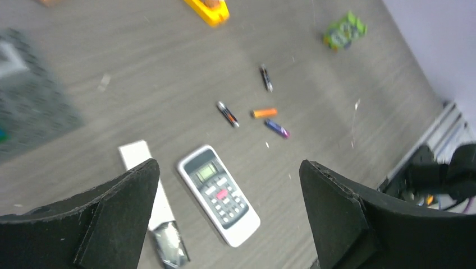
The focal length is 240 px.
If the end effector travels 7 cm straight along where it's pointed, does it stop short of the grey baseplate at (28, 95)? yes
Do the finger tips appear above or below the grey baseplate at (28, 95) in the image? below
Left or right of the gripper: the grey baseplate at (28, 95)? left
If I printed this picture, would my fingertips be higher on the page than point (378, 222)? yes
